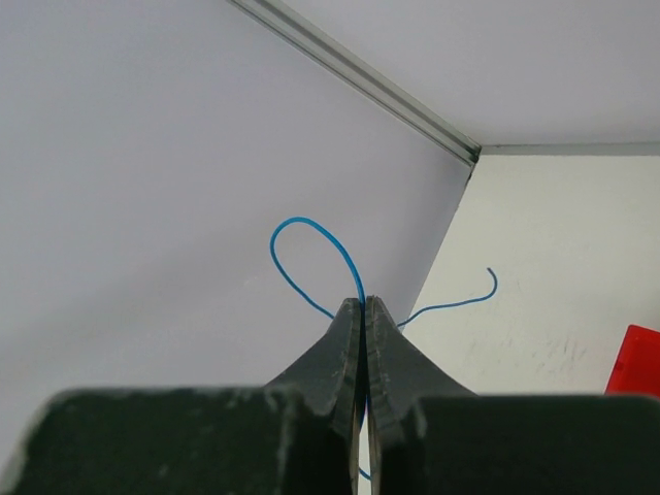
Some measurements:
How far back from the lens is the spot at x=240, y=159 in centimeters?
60.2 cm, roughly.
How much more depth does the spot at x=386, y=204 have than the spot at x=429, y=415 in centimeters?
That's about 66.4 cm.
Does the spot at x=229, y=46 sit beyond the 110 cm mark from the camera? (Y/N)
N
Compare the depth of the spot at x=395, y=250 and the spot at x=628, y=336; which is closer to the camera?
It's the spot at x=628, y=336.
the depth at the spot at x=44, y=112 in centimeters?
51.5 cm.
